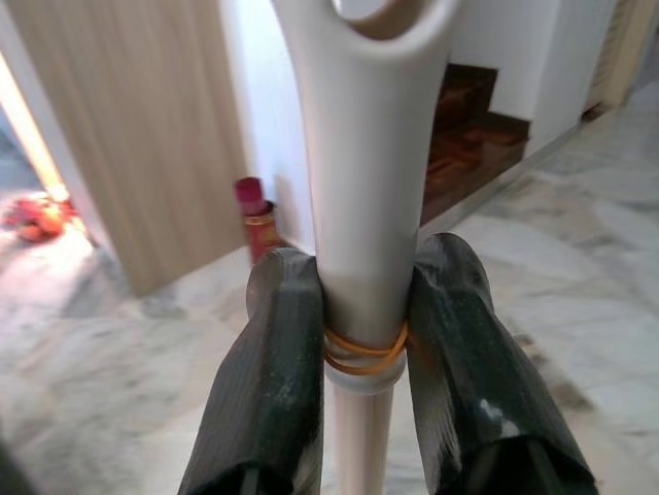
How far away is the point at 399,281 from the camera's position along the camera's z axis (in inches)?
3.19

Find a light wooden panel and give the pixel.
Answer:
[135, 135]

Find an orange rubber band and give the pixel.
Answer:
[362,353]

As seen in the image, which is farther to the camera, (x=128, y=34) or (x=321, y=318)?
(x=128, y=34)

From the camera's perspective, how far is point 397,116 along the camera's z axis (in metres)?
0.06

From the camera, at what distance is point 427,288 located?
79 mm

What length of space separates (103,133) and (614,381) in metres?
1.29

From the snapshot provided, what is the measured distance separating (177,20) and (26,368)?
35.80 inches

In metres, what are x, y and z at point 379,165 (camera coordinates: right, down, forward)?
(0.007, -0.012, 0.065)

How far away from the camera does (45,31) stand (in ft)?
2.78

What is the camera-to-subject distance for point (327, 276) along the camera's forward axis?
8.2 cm

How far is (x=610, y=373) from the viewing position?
94.8cm

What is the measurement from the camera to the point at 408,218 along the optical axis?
2.85 inches

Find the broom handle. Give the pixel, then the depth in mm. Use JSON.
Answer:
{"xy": [360, 186], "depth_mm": 68}

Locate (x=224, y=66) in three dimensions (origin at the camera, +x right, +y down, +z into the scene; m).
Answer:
(-0.279, -0.459, 1.095)

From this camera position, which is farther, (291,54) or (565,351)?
(565,351)

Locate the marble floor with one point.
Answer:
(576,288)

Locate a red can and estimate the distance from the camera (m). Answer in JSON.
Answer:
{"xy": [253, 212], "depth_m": 1.131}

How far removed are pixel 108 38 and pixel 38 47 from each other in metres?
0.13

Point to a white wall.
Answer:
[257,103]

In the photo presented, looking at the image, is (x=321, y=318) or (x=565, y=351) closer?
(x=321, y=318)

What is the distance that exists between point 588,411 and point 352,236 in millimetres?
1035

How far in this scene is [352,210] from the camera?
0.07 meters
